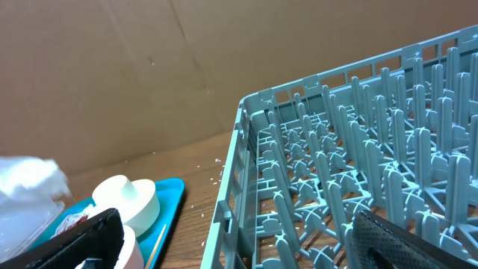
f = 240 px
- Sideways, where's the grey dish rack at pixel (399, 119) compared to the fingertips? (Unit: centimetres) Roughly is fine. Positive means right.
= 21
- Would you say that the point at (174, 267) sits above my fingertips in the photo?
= no
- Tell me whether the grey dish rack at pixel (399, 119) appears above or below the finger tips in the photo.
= above
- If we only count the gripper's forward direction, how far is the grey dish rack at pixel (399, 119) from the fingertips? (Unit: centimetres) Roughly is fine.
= 22
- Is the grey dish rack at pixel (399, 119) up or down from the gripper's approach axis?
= down
